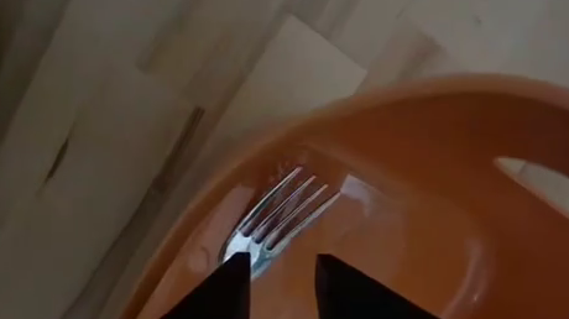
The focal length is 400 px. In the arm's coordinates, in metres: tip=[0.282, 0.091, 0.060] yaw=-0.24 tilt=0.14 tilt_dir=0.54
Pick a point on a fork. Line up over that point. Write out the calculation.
Fork: at (264, 241)
Going straight down, the gripper lands at: (261, 212)
Error right in the image ≈ 0.001 m
Error up in the image ≈ -0.014 m
Image right, in the arm's axes = (cos(yaw), sin(yaw)) = (cos(-0.24), sin(-0.24)) = (0.971, -0.238)
Image up, in the arm's axes = (-sin(yaw), cos(yaw)) = (0.238, 0.971)
Move = error right · image right + error up · image up = 0.001 · (0.971, -0.238) + (-0.014) · (0.238, 0.971) = (-0.002, -0.014) m
New position = tip + move = (0.282, 0.091) + (-0.002, -0.014) = (0.280, 0.077) m
Length of the move = √((-0.002)² + (-0.014)²) = 0.014 m
Lined up before the move (within 0.02 m)? 0.014 < 0.02, so yes
